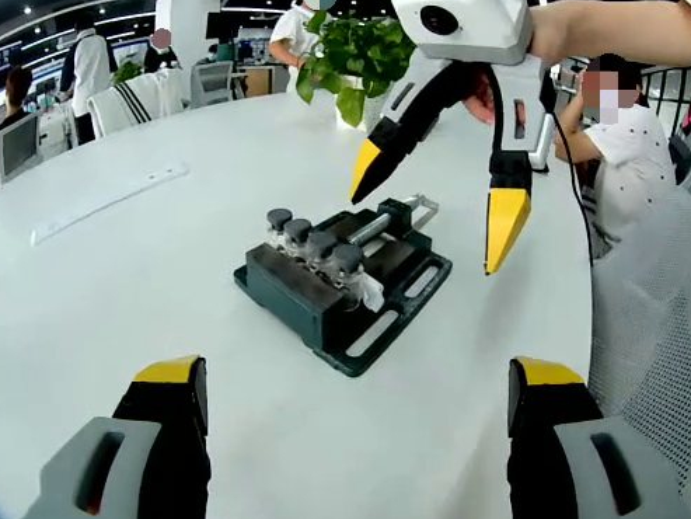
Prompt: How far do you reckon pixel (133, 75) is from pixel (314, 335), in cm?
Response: 344.1 cm

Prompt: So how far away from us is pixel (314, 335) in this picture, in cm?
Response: 18.7 cm

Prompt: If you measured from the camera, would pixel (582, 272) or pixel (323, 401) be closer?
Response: Pixel (323, 401)

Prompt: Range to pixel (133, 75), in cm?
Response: 203.3 cm

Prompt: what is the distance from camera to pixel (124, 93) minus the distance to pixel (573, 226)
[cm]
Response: 33.3 cm

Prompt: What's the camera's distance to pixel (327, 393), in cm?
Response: 17.3 cm

